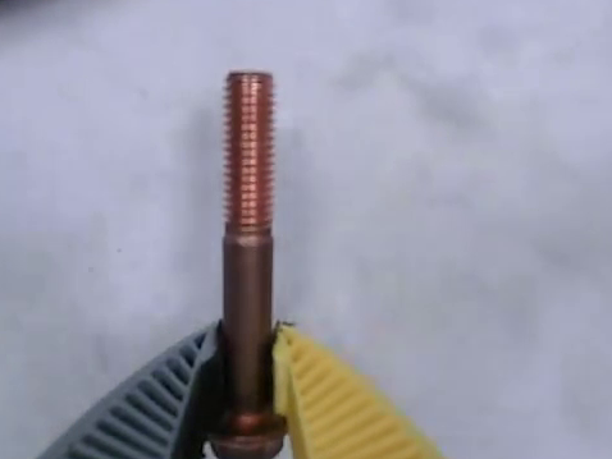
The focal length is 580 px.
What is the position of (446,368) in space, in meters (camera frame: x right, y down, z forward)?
(0.037, 0.037, 0.152)

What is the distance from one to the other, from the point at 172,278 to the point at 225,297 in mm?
29

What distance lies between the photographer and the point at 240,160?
0.372 feet

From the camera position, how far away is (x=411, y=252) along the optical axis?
0.142 m

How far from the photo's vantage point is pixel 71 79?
127 millimetres

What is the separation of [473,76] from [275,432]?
87 mm

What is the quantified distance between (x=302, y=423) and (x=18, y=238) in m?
0.088

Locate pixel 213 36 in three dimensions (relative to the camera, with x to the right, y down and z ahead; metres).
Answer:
(-0.020, -0.041, 0.124)

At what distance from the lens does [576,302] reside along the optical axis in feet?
0.479

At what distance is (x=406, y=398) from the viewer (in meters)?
0.155

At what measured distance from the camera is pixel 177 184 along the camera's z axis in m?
0.135

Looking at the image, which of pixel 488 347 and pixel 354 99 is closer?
pixel 354 99

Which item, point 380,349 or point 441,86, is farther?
point 380,349

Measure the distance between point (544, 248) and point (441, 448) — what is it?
0.062 m

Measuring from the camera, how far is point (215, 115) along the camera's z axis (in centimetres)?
13.0

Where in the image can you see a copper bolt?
[249, 239]

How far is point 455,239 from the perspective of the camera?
0.141 m

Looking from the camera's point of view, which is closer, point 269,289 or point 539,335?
point 269,289
